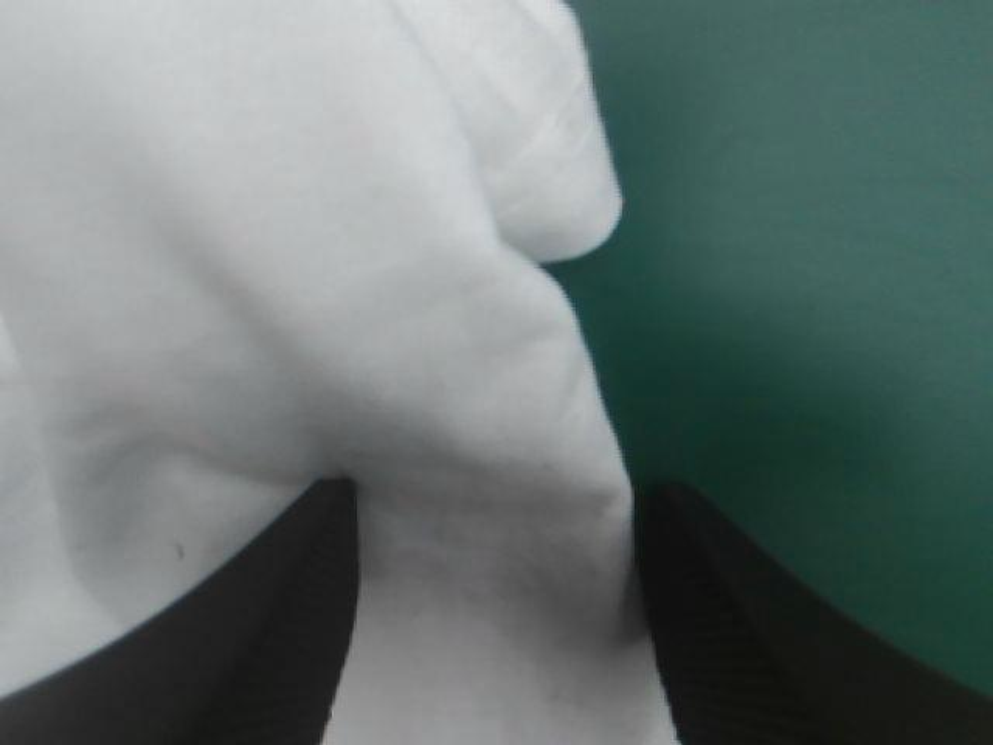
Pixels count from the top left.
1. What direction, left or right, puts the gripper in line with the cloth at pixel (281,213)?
Left, I think.
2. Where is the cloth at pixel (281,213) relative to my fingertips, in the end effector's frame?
Move the gripper 32 mm left, 51 mm up and 6 mm forward.
